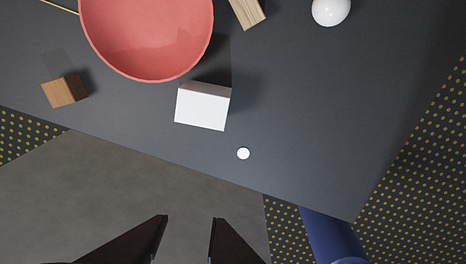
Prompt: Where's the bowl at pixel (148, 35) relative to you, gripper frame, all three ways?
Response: The fingertips will meet the bowl after a gripper-frame move of 92 millimeters to the left, 85 millimeters up and 251 millimeters forward.

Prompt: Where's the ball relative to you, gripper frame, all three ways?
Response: The fingertips will meet the ball after a gripper-frame move of 126 millimeters to the right, 110 millimeters up and 212 millimeters forward.

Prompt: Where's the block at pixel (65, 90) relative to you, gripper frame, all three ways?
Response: The fingertips will meet the block at pixel (65, 90) after a gripper-frame move of 198 millimeters to the left, 19 millimeters up and 221 millimeters forward.

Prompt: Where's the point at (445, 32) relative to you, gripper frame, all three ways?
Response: The fingertips will meet the point at (445, 32) after a gripper-frame move of 286 millimeters to the right, 88 millimeters up and 251 millimeters forward.

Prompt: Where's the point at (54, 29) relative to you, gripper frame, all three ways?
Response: The fingertips will meet the point at (54, 29) after a gripper-frame move of 218 millimeters to the left, 92 millimeters up and 257 millimeters forward.

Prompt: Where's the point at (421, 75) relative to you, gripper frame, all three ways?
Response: The fingertips will meet the point at (421, 75) after a gripper-frame move of 270 millimeters to the right, 35 millimeters up and 250 millimeters forward.

